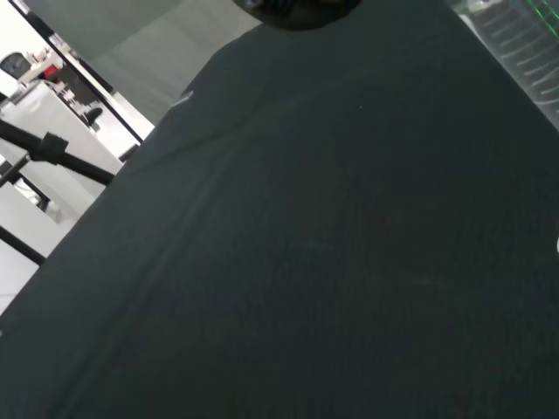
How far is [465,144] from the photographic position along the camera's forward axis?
303mm

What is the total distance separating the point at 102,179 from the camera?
72.0cm

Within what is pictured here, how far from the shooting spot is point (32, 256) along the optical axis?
1014 millimetres

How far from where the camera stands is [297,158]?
416 millimetres

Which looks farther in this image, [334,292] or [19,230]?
[19,230]

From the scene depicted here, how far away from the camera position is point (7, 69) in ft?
18.361

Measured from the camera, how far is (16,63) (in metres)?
5.569

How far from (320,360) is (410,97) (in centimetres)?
21.3

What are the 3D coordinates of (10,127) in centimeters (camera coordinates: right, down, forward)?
(-34.3, -10.6, 68.2)

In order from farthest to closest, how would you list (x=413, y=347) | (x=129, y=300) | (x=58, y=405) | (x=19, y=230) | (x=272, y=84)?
(x=19, y=230) → (x=272, y=84) → (x=129, y=300) → (x=58, y=405) → (x=413, y=347)

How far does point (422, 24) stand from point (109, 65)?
80.92 inches

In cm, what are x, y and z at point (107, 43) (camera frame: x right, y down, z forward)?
(-70.1, -67.6, 216.8)

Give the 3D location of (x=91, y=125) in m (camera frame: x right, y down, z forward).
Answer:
(-1.108, -0.497, 3.123)

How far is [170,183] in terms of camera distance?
544 millimetres

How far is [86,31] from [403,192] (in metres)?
2.147

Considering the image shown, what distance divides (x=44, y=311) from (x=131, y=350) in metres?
0.179

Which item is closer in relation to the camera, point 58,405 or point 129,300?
point 58,405

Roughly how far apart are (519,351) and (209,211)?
0.289 meters

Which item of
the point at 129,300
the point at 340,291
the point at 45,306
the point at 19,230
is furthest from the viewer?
the point at 19,230

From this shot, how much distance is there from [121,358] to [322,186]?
0.573ft

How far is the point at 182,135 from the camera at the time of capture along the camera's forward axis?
2.120 ft

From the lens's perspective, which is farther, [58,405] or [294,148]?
[294,148]

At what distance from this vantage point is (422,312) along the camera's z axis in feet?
0.766
